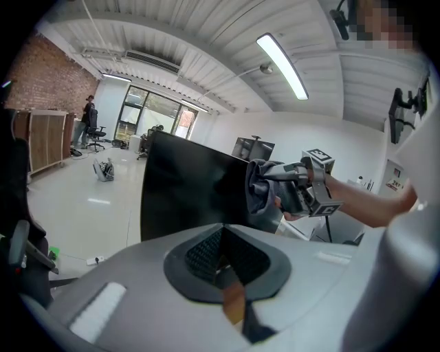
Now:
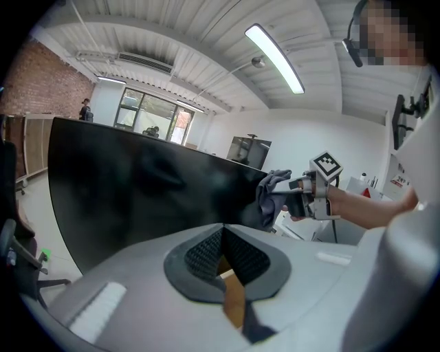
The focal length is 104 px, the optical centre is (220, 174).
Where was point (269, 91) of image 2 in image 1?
[273, 95]
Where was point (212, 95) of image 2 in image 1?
[217, 96]
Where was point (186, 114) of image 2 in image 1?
[190, 113]
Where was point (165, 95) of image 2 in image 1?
[169, 94]
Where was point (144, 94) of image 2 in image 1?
[148, 92]
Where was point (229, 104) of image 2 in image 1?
[234, 105]
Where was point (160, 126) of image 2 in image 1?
[164, 125]
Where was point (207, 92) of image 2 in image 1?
[212, 93]
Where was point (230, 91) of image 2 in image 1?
[235, 93]
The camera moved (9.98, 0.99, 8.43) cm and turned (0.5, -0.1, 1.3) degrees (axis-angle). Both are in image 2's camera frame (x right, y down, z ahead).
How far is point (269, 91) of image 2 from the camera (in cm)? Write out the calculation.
Match in image 1: (273, 95)
Lens distortion: too large to triangulate
Depth ~ 188.7 cm
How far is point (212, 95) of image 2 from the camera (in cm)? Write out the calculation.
Match in image 1: (217, 96)
Lens distortion: too large to triangulate
Depth ~ 305.0 cm
